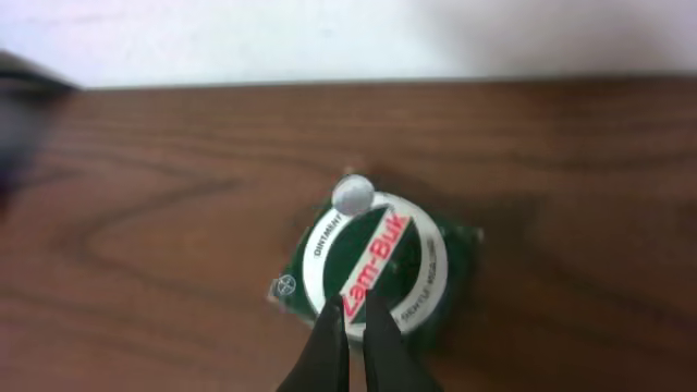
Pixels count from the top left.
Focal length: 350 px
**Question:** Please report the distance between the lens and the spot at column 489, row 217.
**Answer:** The spot at column 489, row 217 has a depth from the camera of 15.3 cm.

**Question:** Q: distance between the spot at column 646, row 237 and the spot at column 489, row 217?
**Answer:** The vector from the spot at column 646, row 237 to the spot at column 489, row 217 has a length of 5.8 cm.

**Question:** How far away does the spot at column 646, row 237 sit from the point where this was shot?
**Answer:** From where the picture was taken, the spot at column 646, row 237 is about 13.7 cm away.

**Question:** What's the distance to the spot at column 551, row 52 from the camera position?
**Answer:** The spot at column 551, row 52 appears at a camera distance of 15.4 cm.

